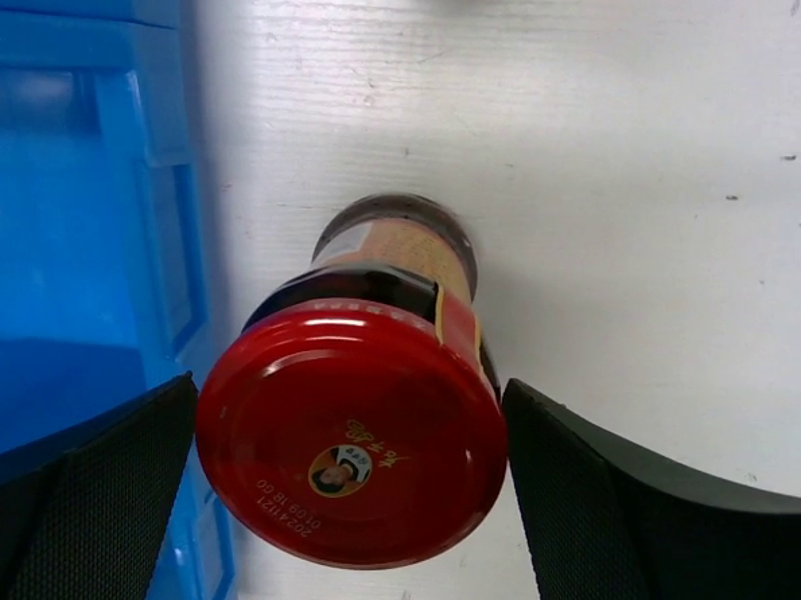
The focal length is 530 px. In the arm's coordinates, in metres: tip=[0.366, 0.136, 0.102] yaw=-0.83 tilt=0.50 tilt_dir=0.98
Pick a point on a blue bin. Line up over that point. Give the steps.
Blue bin: pixel (72, 285)
Spot straight below the gripper: (348, 389)
Offset right in the picture ~ -0.150 m
Offset up in the picture ~ -0.005 m, ignoring height (the point only appears above the landing spot because of the viewpoint)
Picture right, in the arm's axes = (cos(yaw), sin(yaw)) = (cos(-0.83), sin(-0.83)) = (0.675, -0.738)
Picture up, in the arm's axes = (-sin(yaw), cos(yaw)) = (0.738, 0.675)
Move = offset right * picture right + offset up * picture up = -0.150 * (0.675, -0.738) + (-0.005) * (0.738, 0.675) = (-0.105, 0.107) m
Target = tip + move = (0.366, 0.136) + (-0.105, 0.107) = (0.261, 0.243) m
Length of the move = sqrt((-0.105)**2 + 0.107**2) = 0.150 m
Lined up to begin with (within 0.02 m)? 0.150 >= 0.02, so no
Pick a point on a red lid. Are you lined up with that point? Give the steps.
Red lid: pixel (350, 437)
Spot straight below the gripper: (348, 389)
Offset right in the picture ~ 0.009 m
Offset up in the picture ~ 0.014 m, ignoring height (the point only appears below the landing spot because of the viewpoint)
Picture right, in the arm's axes = (cos(yaw), sin(yaw)) = (cos(-0.83), sin(-0.83)) = (0.675, -0.738)
Picture up, in the arm's axes = (-sin(yaw), cos(yaw)) = (0.738, 0.675)
Move = offset right * picture right + offset up * picture up = 0.009 * (0.675, -0.738) + 0.014 * (0.738, 0.675) = (0.016, 0.003) m
Target = tip + move = (0.366, 0.136) + (0.016, 0.003) = (0.382, 0.139) m
Length of the move = sqrt(0.016**2 + 0.003**2) = 0.016 m
Lined up (within 0.02 m)? 0.016 < 0.02, so yes
